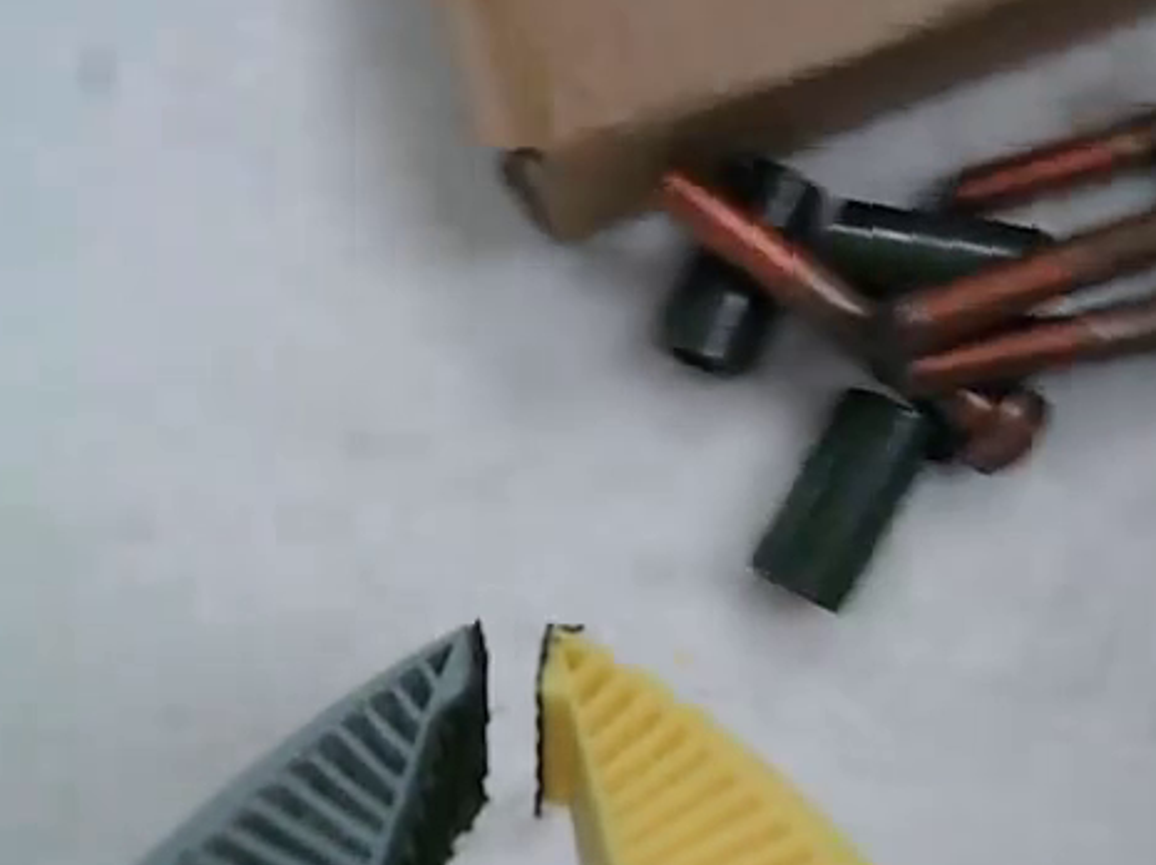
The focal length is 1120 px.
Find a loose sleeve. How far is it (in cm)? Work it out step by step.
Position in the image: (846, 498)
Endpoints: (786, 587), (903, 402)
Apparent size = sqrt((903 - 786)^2 + (587 - 402)^2) = 219 px
Actual size: about 4.1 cm
Depth = focal length * actual size / apparent size = 1120 * 4.1 / 219 = 21.0 cm
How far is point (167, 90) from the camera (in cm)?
26.6
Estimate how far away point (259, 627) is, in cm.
23.5
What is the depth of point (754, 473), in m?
0.215
